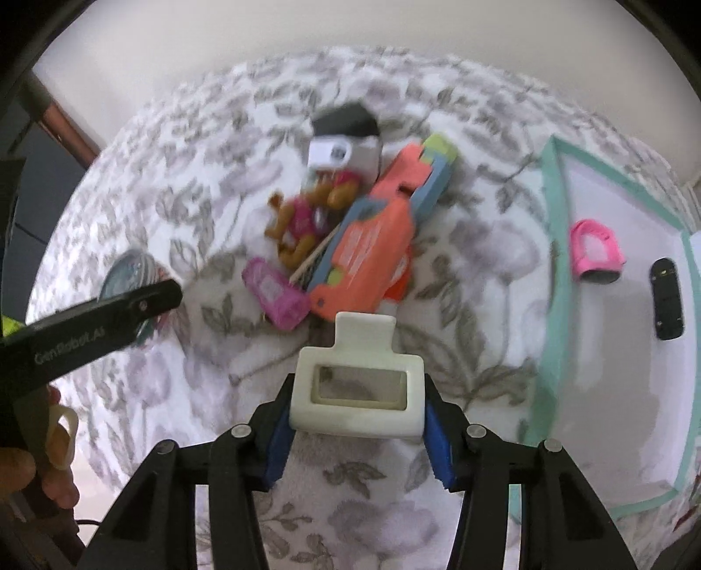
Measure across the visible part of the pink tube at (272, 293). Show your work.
Physical size ≈ 2.0 cm
Endpoints: (260, 306), (287, 279)
Apparent size = √((287 − 260)² + (306 − 279)²) = 38 px
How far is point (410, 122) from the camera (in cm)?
20.8
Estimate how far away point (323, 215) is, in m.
0.159
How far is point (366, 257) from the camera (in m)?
0.130
